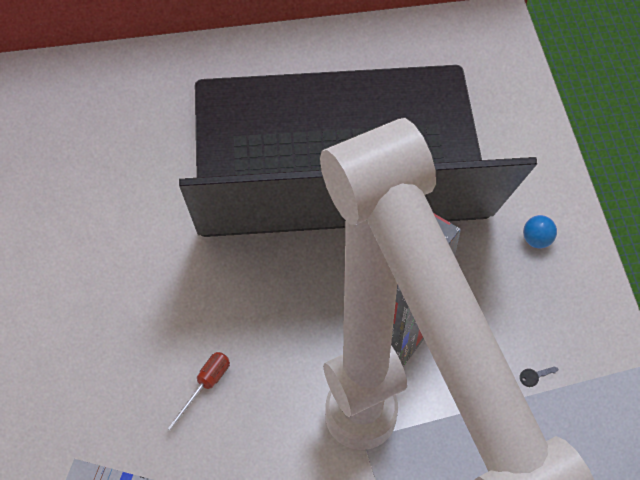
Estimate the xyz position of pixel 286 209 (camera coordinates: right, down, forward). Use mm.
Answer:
(-37, -34, 1129)

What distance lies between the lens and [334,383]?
1.00m

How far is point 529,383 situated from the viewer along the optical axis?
44.34 inches

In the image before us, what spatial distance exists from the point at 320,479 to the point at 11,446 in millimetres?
333

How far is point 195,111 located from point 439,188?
0.39 m

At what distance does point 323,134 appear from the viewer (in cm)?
129.8

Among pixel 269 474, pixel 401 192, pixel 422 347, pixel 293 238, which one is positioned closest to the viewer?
pixel 401 192

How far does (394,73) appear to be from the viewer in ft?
4.45

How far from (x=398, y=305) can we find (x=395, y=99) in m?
0.41

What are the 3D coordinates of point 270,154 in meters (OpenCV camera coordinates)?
(-0.062, -0.108, 1.281)

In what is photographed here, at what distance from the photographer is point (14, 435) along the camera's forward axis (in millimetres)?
1093

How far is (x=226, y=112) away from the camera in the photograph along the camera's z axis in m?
1.32

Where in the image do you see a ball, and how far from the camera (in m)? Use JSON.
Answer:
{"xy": [540, 231], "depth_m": 1.194}

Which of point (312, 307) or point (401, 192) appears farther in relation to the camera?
point (312, 307)

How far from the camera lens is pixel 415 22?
1.42 meters

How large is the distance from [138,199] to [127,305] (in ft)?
0.49

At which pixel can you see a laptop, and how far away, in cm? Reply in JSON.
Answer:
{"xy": [320, 120], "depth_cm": 131.2}

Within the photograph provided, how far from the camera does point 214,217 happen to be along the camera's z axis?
1141mm

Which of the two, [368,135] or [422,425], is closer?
[368,135]
